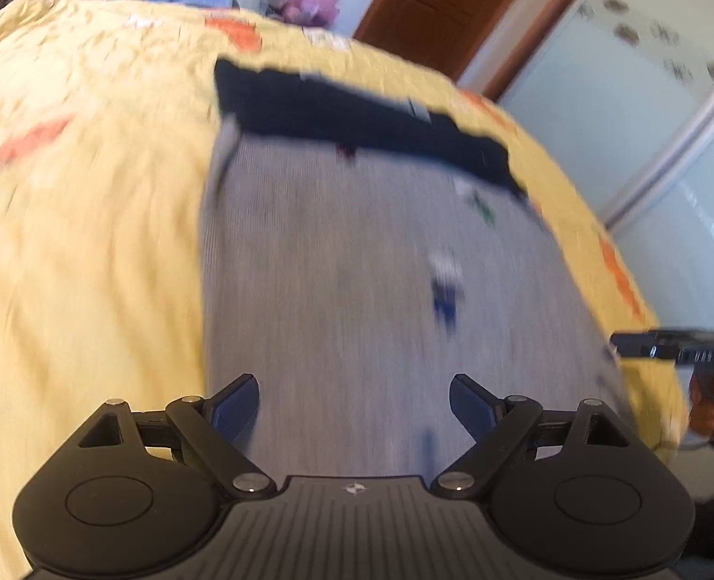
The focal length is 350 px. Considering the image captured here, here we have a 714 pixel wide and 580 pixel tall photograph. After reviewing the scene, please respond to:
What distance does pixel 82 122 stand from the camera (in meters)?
0.189

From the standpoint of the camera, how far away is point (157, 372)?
136mm

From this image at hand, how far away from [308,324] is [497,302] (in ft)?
0.550

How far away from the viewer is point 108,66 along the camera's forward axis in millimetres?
237

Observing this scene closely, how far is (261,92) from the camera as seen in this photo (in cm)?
30.6

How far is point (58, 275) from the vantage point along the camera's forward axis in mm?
132

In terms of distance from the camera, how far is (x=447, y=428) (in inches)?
7.25

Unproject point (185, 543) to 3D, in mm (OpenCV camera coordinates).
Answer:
(-27, 40, 39)

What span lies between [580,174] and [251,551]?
132.1 centimetres

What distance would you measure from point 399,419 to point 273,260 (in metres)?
0.112

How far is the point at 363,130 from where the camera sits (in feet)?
1.115

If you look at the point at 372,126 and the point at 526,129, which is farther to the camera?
the point at 526,129

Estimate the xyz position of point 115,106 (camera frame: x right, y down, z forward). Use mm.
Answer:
(-207, -159, 214)

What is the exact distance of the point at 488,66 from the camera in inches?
79.93

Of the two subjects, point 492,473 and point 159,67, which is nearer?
point 492,473

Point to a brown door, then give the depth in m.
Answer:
(420, 32), 1.903 m

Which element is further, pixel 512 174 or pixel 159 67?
pixel 512 174

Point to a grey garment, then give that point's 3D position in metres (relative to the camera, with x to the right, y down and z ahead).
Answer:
(359,275), at (0.002, -0.009, 0.219)

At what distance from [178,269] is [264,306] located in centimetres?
5.3
